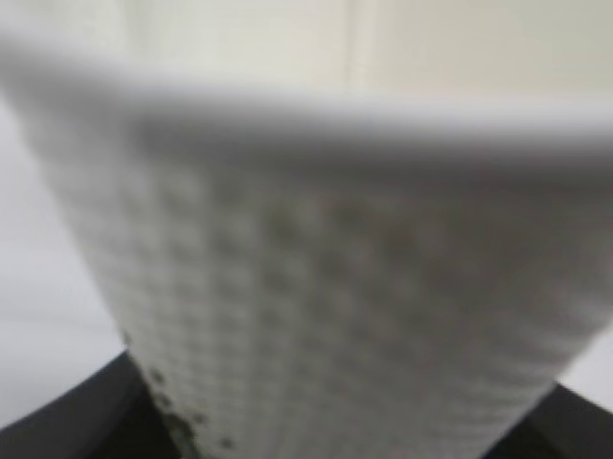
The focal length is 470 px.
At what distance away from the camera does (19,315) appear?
22.5 cm

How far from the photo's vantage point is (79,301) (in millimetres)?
234

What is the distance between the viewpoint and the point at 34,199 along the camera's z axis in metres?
0.288

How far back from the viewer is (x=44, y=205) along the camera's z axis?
0.286m

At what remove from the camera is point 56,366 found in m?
0.207

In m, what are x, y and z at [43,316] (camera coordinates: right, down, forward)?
(-0.125, 0.049, 0.226)

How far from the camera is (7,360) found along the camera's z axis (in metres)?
0.207

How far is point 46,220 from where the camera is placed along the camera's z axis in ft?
0.902

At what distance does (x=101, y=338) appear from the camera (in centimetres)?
21.9

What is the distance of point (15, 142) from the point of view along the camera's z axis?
1.087 ft

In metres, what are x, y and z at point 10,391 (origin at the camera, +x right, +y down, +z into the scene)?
(-0.123, 0.074, 0.196)

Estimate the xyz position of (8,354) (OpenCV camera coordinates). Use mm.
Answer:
(-131, 62, 209)
